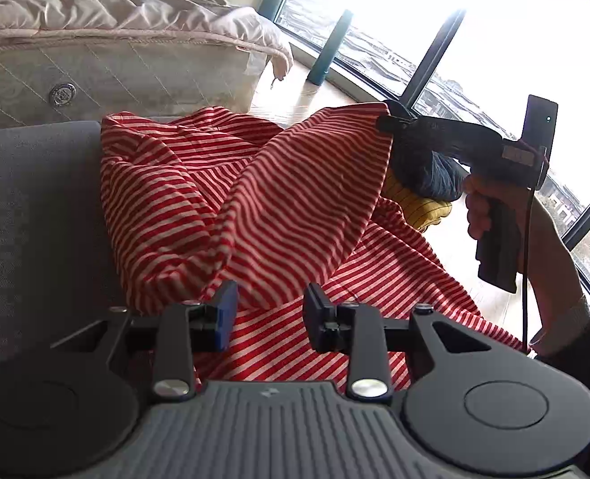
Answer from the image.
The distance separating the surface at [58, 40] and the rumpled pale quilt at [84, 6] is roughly 61 millimetres.
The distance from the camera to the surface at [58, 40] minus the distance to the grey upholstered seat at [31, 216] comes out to 78 millimetres.
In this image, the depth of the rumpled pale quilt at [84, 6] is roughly 298 millimetres.
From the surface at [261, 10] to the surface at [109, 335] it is 1548 millimetres.
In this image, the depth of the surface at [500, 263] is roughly 276 millimetres.
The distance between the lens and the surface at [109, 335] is 75 millimetres.
